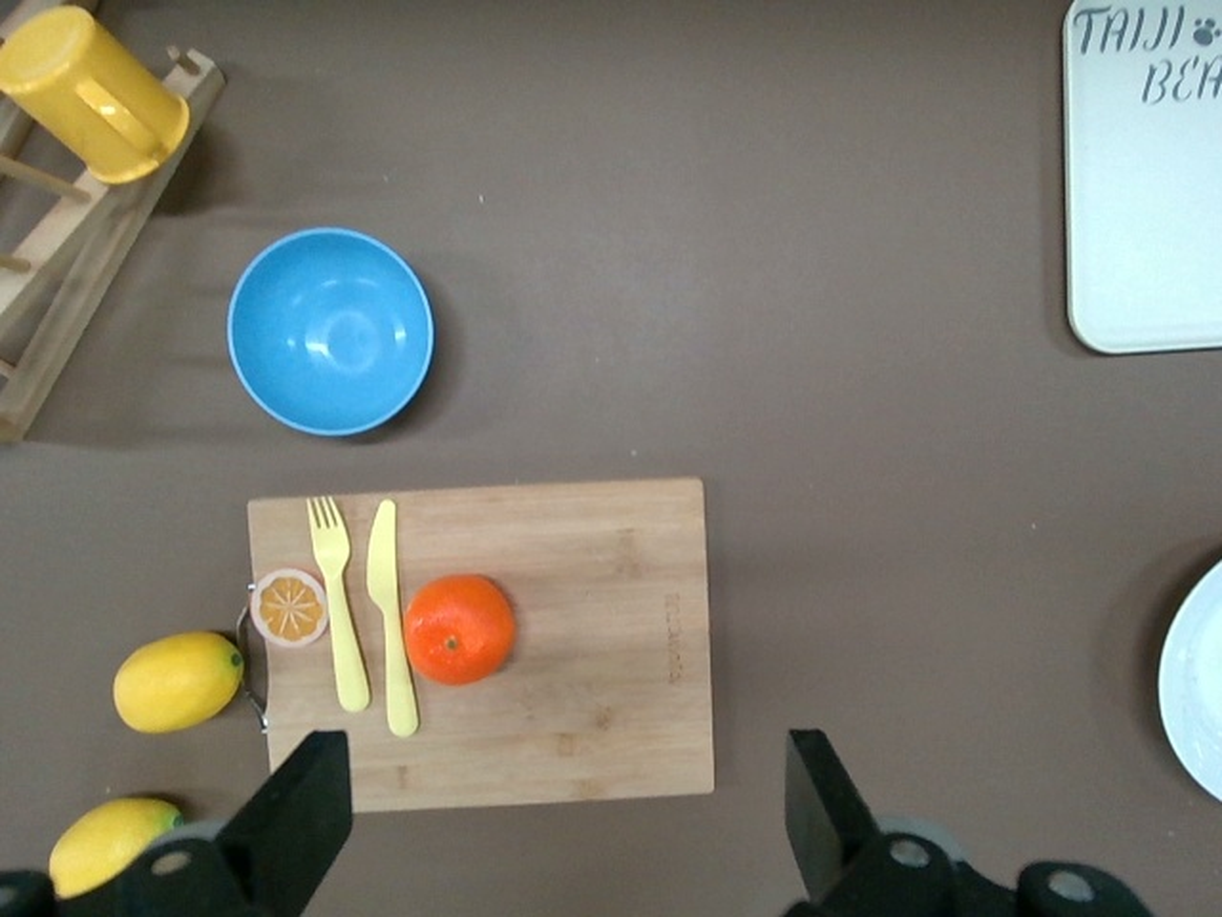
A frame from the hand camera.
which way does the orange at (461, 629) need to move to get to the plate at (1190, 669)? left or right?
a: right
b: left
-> a
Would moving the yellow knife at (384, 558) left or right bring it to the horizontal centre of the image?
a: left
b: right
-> b
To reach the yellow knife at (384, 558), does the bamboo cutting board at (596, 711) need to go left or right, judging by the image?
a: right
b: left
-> b
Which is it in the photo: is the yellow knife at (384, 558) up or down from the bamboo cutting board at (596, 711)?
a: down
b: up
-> b
